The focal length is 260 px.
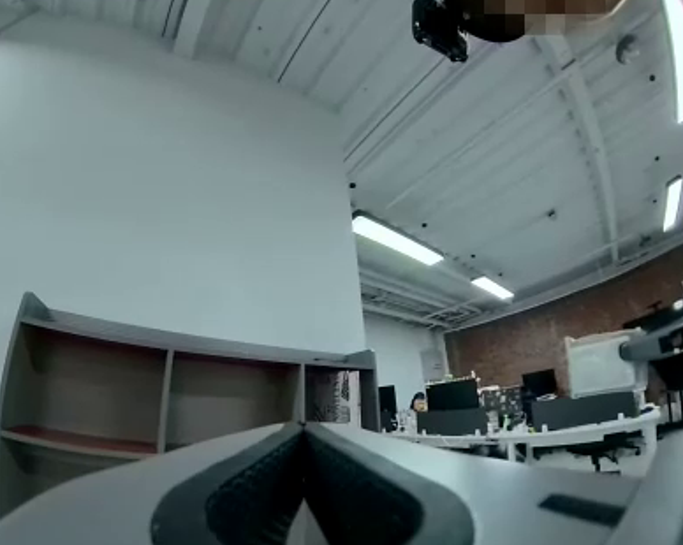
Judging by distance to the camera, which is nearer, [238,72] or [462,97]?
[238,72]

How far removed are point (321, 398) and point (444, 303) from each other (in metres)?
4.486

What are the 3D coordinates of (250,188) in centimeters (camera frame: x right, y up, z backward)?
(-32.6, 31.3, -91.7)

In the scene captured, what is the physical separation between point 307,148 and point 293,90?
1.899 feet

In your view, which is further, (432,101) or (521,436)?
(521,436)

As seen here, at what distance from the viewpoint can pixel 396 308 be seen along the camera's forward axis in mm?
4885

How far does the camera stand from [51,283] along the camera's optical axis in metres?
0.401

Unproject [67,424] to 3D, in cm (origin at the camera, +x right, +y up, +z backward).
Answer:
(-56.0, -31.8, -32.3)

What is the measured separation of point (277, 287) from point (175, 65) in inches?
47.53

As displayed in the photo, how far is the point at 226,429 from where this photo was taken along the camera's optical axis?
0.549m

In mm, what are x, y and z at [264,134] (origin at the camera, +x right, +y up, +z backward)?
(-333, 639, -1107)

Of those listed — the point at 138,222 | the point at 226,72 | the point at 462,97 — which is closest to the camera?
the point at 138,222

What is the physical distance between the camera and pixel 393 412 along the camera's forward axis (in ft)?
10.611

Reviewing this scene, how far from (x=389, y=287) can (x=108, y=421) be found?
3.905 m

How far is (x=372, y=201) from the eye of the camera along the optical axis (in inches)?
101.48

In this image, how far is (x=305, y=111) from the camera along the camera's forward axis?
1.441 meters

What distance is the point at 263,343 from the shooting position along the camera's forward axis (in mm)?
712

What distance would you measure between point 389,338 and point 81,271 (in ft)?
16.072

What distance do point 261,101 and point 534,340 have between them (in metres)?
5.479

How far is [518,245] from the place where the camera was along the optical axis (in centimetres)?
341.7

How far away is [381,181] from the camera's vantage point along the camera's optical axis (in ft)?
7.736

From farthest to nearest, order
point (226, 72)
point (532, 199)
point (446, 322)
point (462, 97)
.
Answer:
point (446, 322) > point (532, 199) > point (462, 97) > point (226, 72)

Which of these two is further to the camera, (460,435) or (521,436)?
(460,435)
